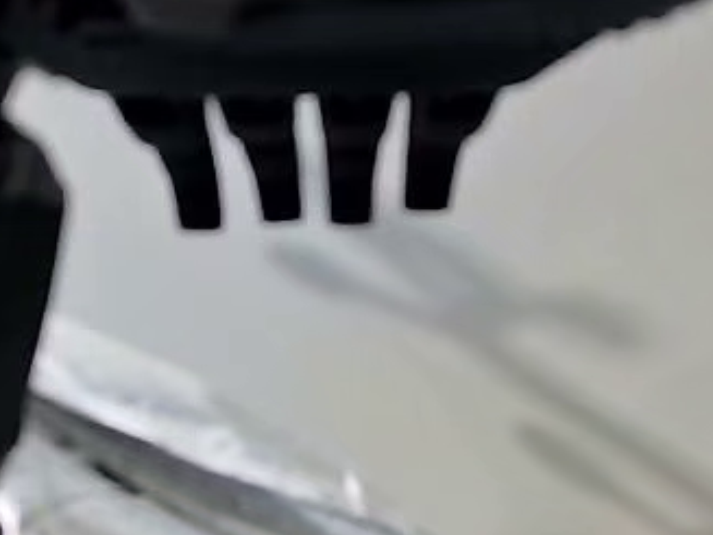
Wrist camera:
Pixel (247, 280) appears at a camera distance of 0.631m.
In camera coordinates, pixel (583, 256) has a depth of 0.563m.
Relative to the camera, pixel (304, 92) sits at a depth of 0.075m.
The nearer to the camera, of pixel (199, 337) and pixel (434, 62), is pixel (434, 62).
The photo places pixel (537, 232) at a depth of 0.566m.
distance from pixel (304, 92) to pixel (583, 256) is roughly 0.526m
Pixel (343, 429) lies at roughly 0.647m from the camera.
